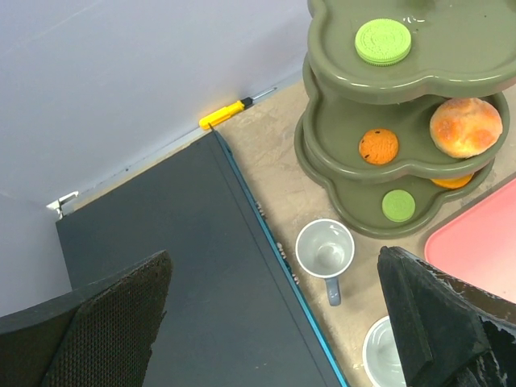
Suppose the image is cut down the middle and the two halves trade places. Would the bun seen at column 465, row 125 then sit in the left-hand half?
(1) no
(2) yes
(2)
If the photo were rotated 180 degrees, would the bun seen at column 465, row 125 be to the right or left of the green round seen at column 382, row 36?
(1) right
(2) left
(2)
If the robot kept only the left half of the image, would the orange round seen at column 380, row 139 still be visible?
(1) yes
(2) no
(2)
